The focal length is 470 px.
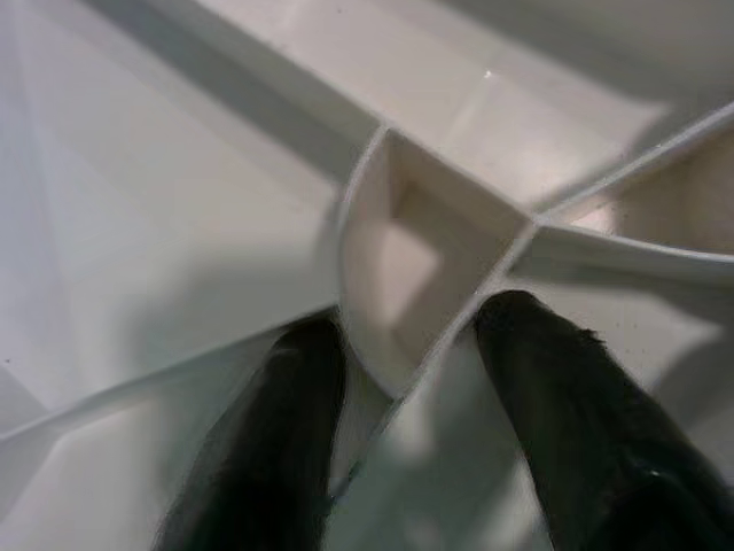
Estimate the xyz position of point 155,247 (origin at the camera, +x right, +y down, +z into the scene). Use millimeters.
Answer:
(-58, -7, 125)

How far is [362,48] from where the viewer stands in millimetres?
119

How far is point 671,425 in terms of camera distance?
0.200 ft

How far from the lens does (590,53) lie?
110 millimetres

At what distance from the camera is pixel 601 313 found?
10.0 centimetres

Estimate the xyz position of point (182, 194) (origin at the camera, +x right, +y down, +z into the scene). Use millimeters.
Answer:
(-51, -22, 127)

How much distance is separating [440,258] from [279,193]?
0.045m

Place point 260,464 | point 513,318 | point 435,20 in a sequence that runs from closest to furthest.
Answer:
point 260,464 → point 513,318 → point 435,20

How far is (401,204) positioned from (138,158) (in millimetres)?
77

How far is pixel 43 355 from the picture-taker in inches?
4.83

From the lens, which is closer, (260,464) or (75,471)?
(260,464)

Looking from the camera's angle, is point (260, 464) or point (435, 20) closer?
point (260, 464)

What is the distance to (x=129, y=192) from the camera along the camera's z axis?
5.14 inches

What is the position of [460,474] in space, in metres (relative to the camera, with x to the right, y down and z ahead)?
(0.019, 0.042, 0.098)

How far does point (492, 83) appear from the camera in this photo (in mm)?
114

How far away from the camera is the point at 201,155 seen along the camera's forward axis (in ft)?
0.418

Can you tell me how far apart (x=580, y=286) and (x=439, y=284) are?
3.1 cm

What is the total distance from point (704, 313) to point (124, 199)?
146 mm

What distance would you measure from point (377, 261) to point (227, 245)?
0.040m

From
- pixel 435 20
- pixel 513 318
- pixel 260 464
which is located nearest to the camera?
pixel 260 464

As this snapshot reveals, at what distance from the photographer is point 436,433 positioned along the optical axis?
0.099 m

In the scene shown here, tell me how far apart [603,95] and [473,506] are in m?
0.096

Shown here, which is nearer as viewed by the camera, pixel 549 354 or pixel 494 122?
pixel 549 354
